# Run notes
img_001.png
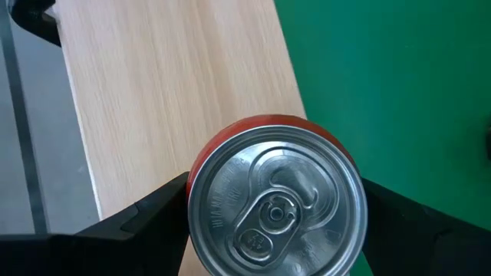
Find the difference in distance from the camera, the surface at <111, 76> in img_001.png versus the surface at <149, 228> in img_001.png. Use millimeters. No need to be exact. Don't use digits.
One hundred fifty-nine millimetres.
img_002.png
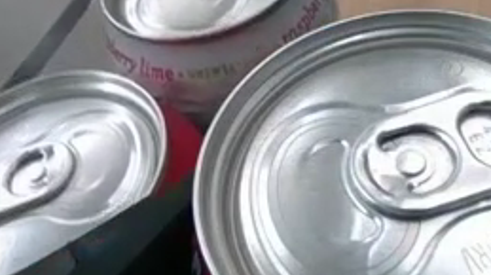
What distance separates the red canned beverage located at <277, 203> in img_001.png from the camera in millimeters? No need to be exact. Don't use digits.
Eighty millimetres.
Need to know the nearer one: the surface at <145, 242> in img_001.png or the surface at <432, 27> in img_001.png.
The surface at <145, 242> in img_001.png.
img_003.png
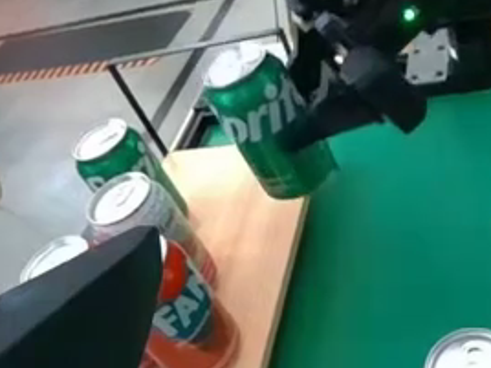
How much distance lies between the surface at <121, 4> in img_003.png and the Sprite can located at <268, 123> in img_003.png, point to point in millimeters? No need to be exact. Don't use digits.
Three thousand four hundred millimetres.
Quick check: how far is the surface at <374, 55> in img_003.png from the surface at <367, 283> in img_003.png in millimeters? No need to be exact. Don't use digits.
Two hundred thirty-seven millimetres.
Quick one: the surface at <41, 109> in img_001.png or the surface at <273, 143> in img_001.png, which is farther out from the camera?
The surface at <41, 109> in img_001.png.
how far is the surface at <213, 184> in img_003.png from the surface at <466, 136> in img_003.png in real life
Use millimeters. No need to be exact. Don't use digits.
Two hundred seventy-six millimetres.
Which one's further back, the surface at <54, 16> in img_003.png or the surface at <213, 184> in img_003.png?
The surface at <54, 16> in img_003.png.
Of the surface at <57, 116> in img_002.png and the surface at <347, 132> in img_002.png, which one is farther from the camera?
The surface at <57, 116> in img_002.png.
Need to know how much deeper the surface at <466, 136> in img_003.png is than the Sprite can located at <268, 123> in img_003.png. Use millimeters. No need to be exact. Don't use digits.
One hundred seventy-five millimetres.
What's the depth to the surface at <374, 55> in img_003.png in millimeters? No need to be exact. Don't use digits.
Three hundred seventy-six millimetres.
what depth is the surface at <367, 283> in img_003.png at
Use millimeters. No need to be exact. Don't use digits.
Five hundred thirty-six millimetres.
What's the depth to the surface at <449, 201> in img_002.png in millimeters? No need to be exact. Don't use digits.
Sixty-seven millimetres.
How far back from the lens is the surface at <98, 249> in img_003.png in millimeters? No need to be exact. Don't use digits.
Ninety-seven millimetres.
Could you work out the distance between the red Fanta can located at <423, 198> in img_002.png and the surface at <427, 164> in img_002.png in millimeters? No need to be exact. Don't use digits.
Five millimetres.
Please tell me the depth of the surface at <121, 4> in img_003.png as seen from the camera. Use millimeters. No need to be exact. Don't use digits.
Three thousand five hundred ninety millimetres.
